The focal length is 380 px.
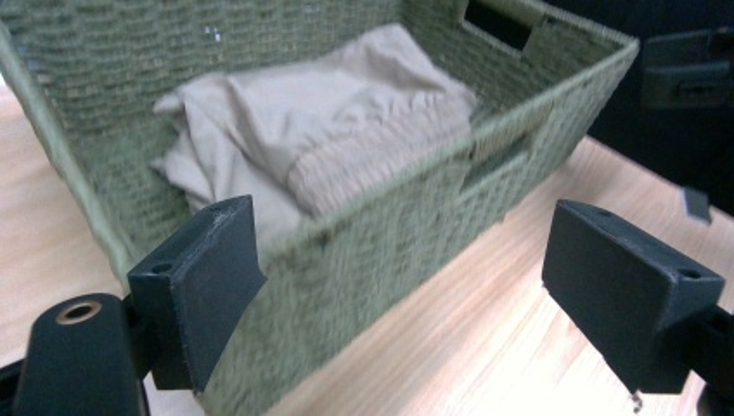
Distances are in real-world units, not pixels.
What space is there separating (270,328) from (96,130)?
0.258 m

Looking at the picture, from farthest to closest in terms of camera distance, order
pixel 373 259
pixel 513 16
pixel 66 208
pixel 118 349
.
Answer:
pixel 513 16, pixel 66 208, pixel 373 259, pixel 118 349

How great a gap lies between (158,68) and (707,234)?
0.491 m

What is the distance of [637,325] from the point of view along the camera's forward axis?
7.1 cm

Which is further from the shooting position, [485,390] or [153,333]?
[485,390]

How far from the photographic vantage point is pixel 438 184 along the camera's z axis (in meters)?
0.176

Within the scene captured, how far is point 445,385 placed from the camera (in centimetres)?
21.4

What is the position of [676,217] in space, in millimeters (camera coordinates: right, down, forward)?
(284, 8, 343)

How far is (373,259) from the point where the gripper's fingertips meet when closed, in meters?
0.061

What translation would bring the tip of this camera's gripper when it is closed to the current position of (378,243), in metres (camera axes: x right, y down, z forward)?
(-0.005, 0.008, 0.053)

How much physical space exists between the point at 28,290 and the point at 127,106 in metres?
0.155

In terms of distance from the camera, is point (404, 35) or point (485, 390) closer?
point (485, 390)

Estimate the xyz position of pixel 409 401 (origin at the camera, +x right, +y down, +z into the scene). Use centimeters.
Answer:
(2.3, 10.6, 20.5)

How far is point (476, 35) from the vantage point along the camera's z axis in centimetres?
39.6

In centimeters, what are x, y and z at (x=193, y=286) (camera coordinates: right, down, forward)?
(-3.2, 1.4, 6.8)

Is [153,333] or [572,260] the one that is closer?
[153,333]

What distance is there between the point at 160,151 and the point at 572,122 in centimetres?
32.6

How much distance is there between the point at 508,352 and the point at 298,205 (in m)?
0.166

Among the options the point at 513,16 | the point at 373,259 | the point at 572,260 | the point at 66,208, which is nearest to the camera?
the point at 572,260

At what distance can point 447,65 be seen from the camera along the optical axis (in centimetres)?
43.6

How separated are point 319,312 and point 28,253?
200mm

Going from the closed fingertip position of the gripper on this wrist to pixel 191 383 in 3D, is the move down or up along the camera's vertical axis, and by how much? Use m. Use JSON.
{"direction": "down", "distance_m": 0.025}

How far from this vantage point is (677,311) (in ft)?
0.213

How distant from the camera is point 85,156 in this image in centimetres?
28.6

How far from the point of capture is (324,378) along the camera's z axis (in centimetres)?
20.7

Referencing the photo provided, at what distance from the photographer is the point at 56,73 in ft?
0.842

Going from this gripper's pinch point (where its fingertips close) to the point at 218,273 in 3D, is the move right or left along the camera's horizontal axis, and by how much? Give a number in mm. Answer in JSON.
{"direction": "left", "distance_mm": 40}
